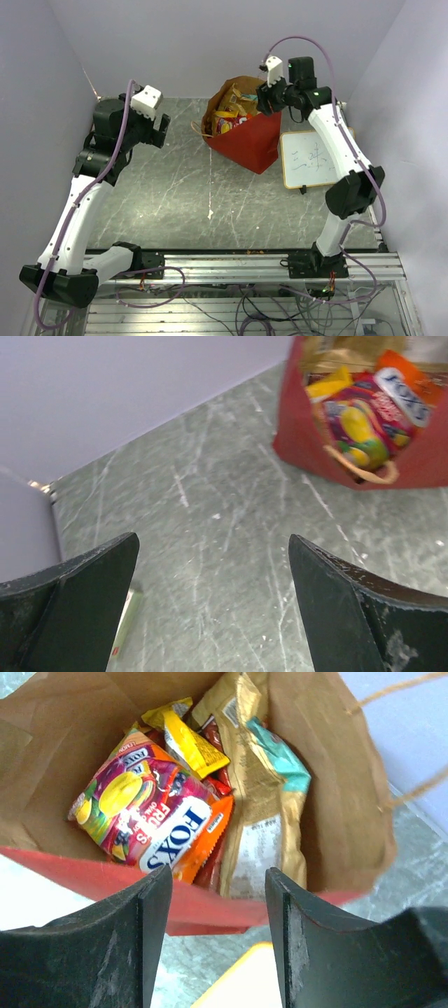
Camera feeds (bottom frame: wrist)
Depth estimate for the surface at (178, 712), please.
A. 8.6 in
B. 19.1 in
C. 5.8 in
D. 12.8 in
D.
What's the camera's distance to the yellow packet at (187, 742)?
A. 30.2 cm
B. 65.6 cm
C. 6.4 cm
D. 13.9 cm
A.
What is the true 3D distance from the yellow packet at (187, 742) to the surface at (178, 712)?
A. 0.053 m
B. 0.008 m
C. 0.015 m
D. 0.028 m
A.
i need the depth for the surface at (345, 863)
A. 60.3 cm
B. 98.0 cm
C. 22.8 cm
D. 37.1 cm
C.
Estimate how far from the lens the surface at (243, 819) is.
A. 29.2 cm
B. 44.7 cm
A.
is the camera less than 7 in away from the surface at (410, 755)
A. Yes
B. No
B.
